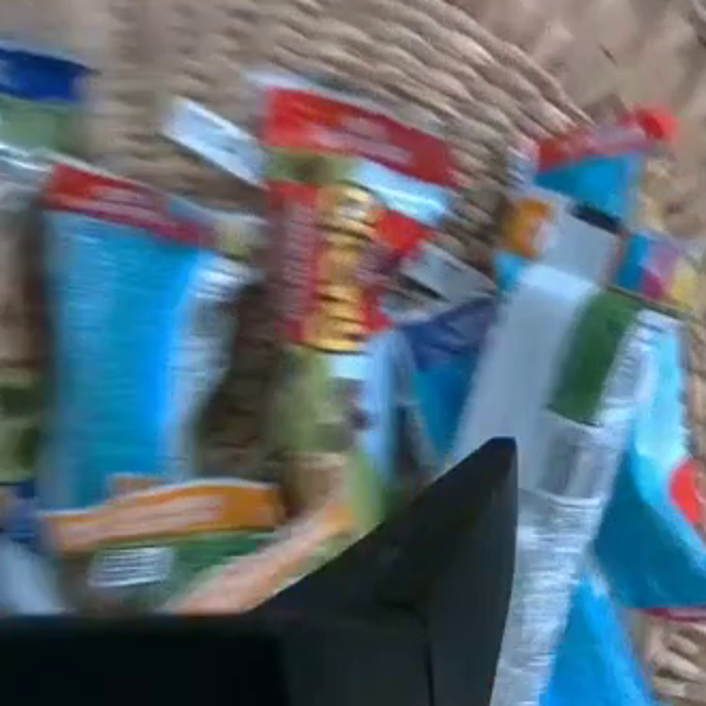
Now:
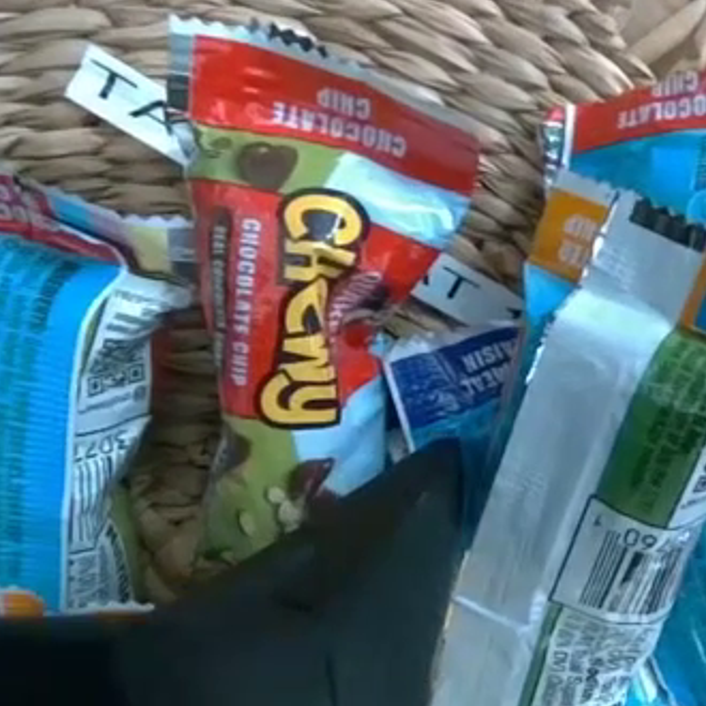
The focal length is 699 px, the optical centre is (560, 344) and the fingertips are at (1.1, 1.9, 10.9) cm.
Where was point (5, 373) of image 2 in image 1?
[127, 321]
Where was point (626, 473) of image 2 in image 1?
[567, 387]
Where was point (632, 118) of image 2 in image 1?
[574, 149]
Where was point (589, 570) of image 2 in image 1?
[542, 462]
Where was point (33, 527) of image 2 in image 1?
[140, 434]
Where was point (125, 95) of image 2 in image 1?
[207, 134]
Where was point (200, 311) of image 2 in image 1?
[267, 285]
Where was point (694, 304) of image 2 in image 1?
[612, 269]
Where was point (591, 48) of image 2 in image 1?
[543, 99]
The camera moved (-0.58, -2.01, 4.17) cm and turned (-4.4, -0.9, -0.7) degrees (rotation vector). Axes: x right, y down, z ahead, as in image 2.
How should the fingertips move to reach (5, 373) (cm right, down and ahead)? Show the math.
In image 1: (127, 321)
Lens distortion: small
With the camera's turn undone = (127, 321) rotated by (4.4, 0.9, 0.7) degrees = (140, 262)
Disparity in x = 140 − 5 = 135 px
Pixels from centre = 140 − 560 = -420 px
Depth = (focal length × move right − pixels from centre × move ahead) / disparity = (699 × (-0.58) − (-420) × 4.17) / 135 = (-405.42 − (-1751.4)) / 135 = 1345.98 / 135 = 10.0 cm
Right of the camera = (x − centre x) × depth / focal length = (5 − 560) × 10.0 / 699 = -7.9 cm
Down from the camera = (y − centre y) × depth / focal length = (373 − 344) × 10.0 / 699 = 0.4 cm
From the fingertips = (right, down, depth) − fingertips = (-7.9, 0.4, 10.0) − (1.1, 1.9, 10.9) = (-9.0, -1.5, -0.9) cm
Between the fingers? no
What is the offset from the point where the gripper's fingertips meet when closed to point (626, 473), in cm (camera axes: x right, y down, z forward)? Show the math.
In image 1: (567, 387)
Lens distortion: small
With the camera's turn undone = (567, 387) rotated by (4.4, 0.9, 0.7) degrees = (578, 333)
Disparity in y = 333 − 473 = -140 px
Pixels from centre = 333 − 344 = -11 px
Depth = (focal length × move down − pixels from centre × move ahead) / disparity = (699 × (-2.01) − (-11) × 4.17) / (-140) = (-1404.99 − (-45.87)) / (-140) = -1359.12 / (-140) = 9.7 cm
Right of the camera = (x − centre x) × depth / focal length = (626 − 560) × 9.7 / 699 = 0.9 cm
Down from the camera = (y − centre y) × depth / focal length = (473 − 344) × 9.7 / 699 = 1.8 cm
From the fingertips = (right, down, depth) − fingertips = (0.9, 1.8, 9.7) − (1.1, 1.9, 10.9) = (-0.2, -0.1, -1.2) cm
Between the fingers? yes
